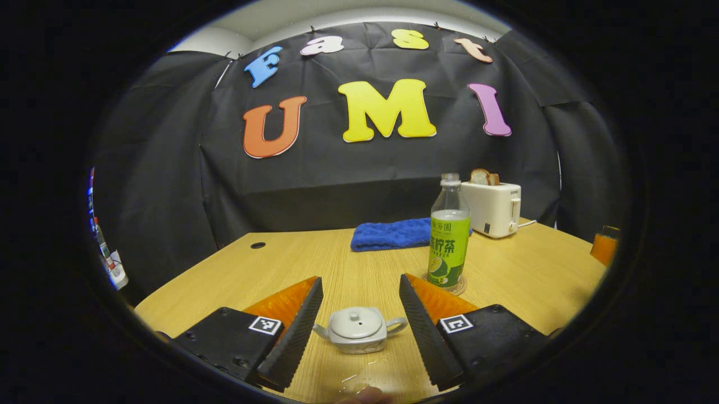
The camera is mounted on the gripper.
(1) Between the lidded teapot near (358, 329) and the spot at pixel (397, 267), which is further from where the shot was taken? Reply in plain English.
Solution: The farther one is the spot at pixel (397, 267).
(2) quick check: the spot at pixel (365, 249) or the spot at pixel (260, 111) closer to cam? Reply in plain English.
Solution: That's the spot at pixel (365, 249).
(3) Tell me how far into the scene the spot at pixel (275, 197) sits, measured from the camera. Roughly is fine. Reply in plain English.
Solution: The depth is 61 cm.
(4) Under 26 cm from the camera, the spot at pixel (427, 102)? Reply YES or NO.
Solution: NO
